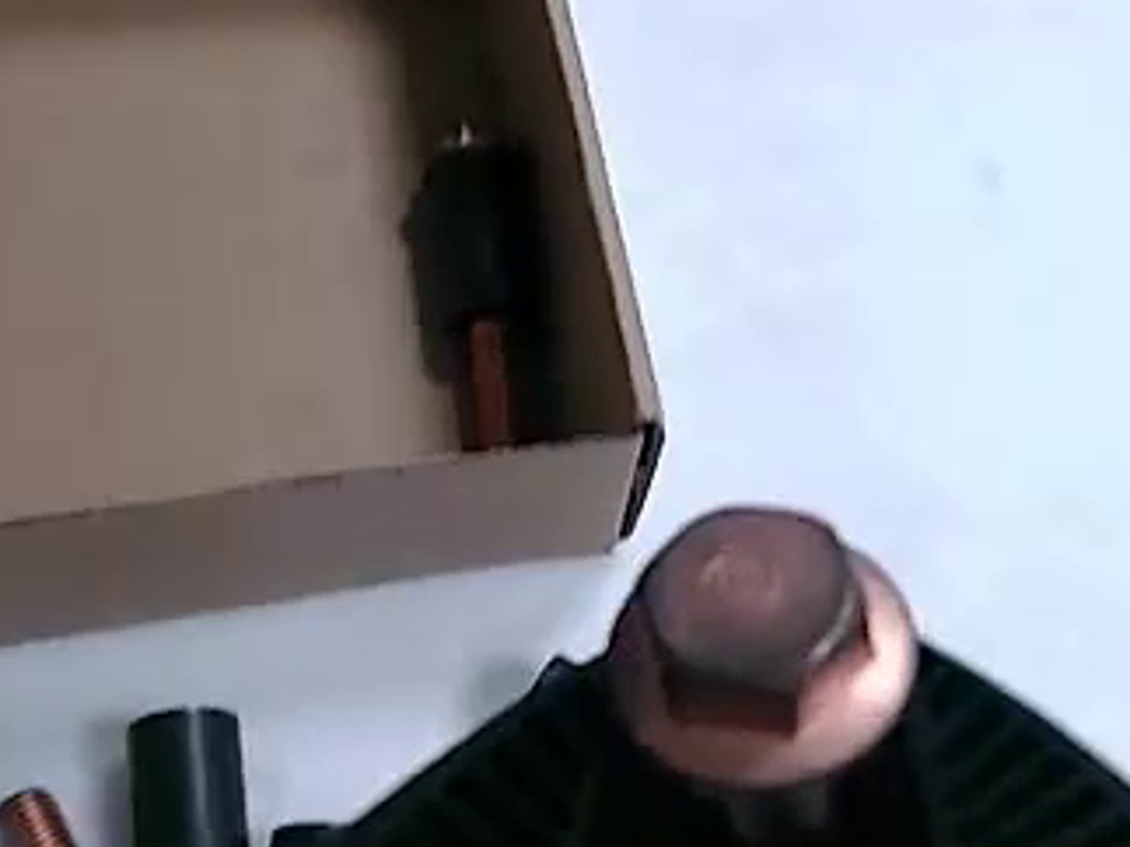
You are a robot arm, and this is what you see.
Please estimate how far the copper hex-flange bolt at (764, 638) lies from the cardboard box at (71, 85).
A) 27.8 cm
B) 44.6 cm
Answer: A
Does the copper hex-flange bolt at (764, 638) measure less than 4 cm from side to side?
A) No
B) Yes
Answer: B
